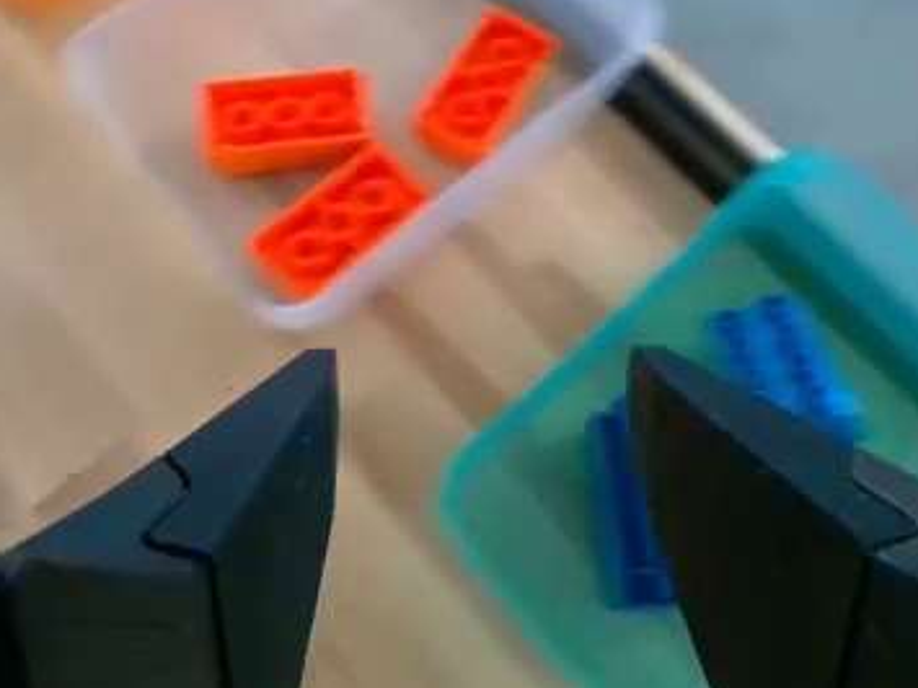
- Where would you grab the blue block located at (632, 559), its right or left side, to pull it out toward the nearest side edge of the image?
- Right
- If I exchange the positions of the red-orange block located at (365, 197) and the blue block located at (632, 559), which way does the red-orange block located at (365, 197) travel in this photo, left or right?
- Right
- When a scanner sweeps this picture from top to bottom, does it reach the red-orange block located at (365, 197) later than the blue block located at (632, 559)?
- No
